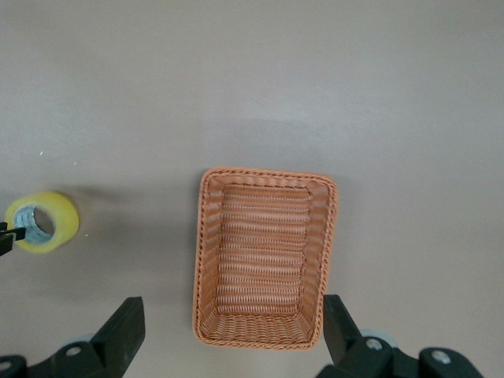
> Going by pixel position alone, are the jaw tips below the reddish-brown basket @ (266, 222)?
Yes.
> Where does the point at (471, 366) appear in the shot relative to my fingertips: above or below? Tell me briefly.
In the shot, the point at (471, 366) is below the fingertips.
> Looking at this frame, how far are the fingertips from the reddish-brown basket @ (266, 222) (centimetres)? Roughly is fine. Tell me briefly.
44 cm away.
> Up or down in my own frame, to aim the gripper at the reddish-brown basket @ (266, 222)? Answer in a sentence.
Move down.
